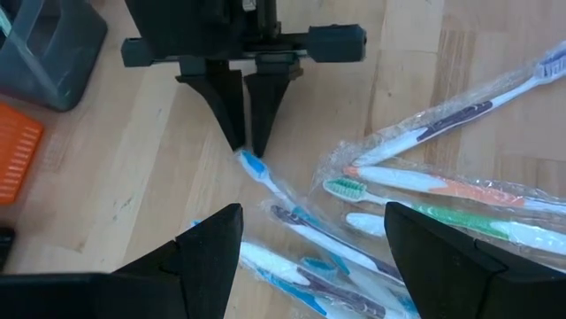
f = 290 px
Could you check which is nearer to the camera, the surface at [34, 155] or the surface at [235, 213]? The surface at [235, 213]
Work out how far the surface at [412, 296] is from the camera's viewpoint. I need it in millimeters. 89 millimeters
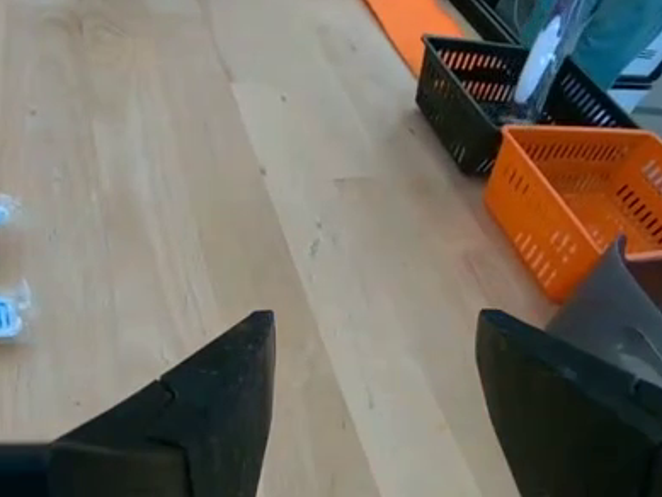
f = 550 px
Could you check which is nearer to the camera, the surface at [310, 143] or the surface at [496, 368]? The surface at [496, 368]
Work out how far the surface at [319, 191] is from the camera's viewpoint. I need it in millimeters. 341 millimeters
